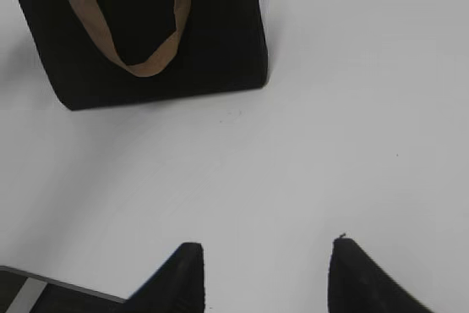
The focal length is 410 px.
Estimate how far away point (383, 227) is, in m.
0.31
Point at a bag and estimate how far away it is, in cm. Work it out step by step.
Pixel: (211, 42)
Endpoints: (39, 55), (267, 55)
Size in the image = 267 - 39 = 228 px
True size ~ 23.0 cm
Depth = focal length * true size / size in the image = 410 * 23.0 / 228 = 41.4 cm
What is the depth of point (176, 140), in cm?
39.7
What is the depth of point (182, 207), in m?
0.35
